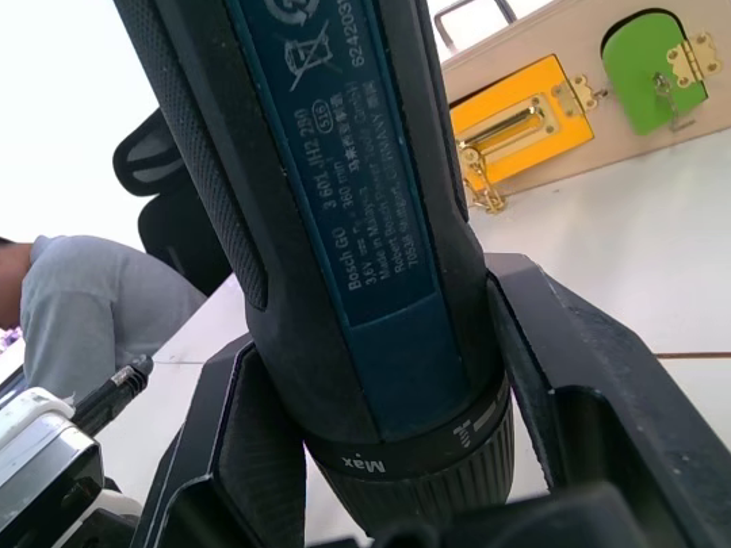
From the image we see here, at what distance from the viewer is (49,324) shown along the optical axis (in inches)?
33.60

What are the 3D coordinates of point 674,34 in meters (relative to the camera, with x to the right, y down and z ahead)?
(0.179, -0.139, 0.314)

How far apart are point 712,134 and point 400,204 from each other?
36.9 centimetres

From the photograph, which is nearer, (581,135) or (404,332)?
(404,332)

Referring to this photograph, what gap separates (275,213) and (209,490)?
32mm

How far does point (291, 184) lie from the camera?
5.9cm

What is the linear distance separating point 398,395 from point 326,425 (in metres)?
0.012

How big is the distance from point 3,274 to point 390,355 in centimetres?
104.9

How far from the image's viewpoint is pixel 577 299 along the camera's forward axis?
0.070 metres

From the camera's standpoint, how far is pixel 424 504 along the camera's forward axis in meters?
0.081

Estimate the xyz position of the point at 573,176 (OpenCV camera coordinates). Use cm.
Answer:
(15.3, -7.2, 39.9)

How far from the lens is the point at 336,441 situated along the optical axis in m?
0.077

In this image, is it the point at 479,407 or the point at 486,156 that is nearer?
the point at 479,407

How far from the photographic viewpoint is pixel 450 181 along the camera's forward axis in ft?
0.218

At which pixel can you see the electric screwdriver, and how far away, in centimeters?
[356, 206], 6.1 centimeters

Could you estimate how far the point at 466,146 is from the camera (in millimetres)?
384

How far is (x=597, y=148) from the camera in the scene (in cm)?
37.5

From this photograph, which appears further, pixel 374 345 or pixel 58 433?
pixel 58 433
